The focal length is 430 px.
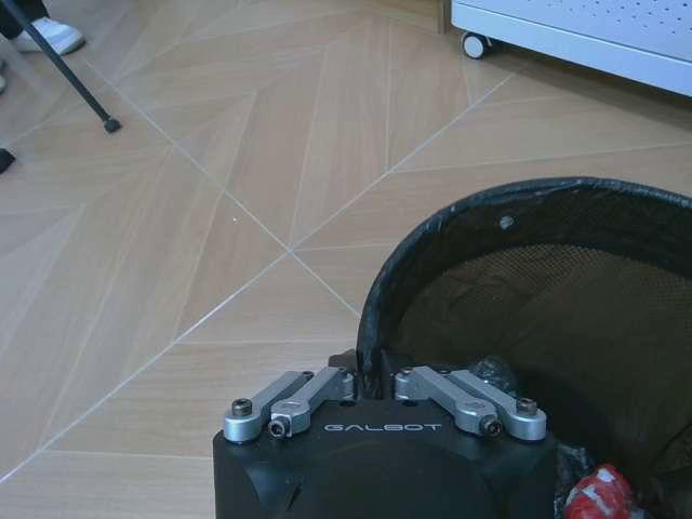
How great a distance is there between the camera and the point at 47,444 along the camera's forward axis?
554 millimetres

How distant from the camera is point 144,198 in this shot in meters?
0.810

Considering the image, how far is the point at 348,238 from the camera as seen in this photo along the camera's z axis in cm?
64.1

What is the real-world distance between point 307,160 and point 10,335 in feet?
1.872

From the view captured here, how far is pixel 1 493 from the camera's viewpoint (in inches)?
20.75

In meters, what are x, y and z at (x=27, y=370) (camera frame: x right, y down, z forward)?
(-0.485, 0.162, 0.636)

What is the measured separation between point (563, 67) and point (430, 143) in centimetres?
28.6

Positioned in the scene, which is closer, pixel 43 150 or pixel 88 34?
pixel 43 150

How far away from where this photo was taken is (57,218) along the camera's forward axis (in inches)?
33.15

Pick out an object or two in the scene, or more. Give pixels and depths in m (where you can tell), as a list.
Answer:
- trash bin (541, 325)
- wooden floor (217, 216): 0.732 m
- thin black tripod leg (76, 81)

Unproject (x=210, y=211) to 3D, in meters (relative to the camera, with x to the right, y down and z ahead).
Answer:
(-0.241, -0.091, 0.744)

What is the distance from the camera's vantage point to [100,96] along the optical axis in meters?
1.101

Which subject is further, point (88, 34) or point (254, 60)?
point (88, 34)

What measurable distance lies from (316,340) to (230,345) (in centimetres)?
12.1

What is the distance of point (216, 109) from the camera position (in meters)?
0.932

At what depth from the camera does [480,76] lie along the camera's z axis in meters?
0.796

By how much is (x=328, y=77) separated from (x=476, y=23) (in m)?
0.314

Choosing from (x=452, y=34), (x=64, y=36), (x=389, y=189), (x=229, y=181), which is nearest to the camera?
(x=389, y=189)
